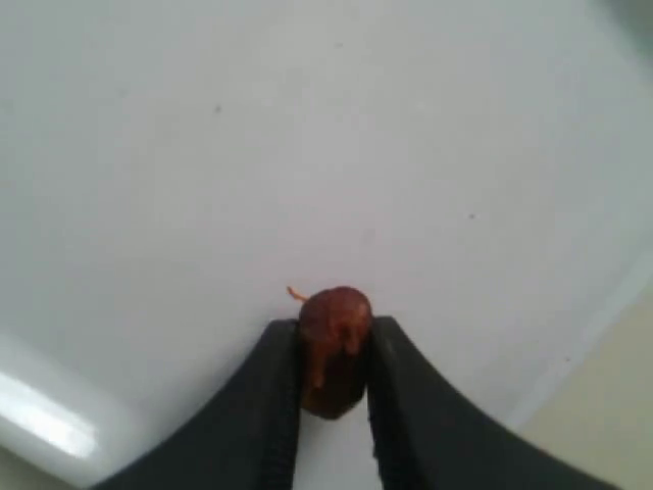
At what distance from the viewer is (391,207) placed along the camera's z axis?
139 millimetres

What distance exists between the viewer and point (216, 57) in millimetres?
124

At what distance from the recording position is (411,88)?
133mm

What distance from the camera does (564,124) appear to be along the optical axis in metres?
0.142

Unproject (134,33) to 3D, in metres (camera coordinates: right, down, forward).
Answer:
(-0.045, -0.045, 0.120)

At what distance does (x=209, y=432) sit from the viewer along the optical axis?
7.3 cm

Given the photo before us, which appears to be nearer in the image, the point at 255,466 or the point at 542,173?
the point at 255,466

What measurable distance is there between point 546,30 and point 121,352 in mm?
142

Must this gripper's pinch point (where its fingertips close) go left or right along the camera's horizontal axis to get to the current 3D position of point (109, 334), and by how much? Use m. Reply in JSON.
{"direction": "left", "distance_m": 0.058}

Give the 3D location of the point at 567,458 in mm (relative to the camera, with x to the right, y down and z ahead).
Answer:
(79, 77, 165)

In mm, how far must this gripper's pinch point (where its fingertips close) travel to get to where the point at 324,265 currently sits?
27

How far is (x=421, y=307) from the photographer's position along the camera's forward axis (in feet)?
0.478

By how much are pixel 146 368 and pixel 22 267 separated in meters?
0.040

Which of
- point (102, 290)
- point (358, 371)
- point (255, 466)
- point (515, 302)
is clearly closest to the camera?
point (255, 466)

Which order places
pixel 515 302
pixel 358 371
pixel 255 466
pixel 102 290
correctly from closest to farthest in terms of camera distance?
pixel 255 466, pixel 358 371, pixel 102 290, pixel 515 302

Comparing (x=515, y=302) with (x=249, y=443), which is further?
(x=515, y=302)

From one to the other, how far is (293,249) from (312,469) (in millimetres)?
67

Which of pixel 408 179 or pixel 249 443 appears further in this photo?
pixel 408 179

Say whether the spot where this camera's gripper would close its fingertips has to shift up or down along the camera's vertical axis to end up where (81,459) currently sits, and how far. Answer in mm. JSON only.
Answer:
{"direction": "down", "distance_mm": 31}

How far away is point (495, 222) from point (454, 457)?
0.301 ft

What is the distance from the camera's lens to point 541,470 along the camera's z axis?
6.0 centimetres

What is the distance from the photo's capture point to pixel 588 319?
0.156 metres

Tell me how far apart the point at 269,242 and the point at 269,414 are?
0.062m

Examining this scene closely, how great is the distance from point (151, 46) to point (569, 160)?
0.382ft

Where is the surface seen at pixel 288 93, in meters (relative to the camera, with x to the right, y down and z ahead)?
(-0.009, -0.033, 0.128)

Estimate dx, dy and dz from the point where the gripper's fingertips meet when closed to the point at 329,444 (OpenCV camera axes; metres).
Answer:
(0.000, 0.034, 0.030)

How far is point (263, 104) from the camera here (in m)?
0.128
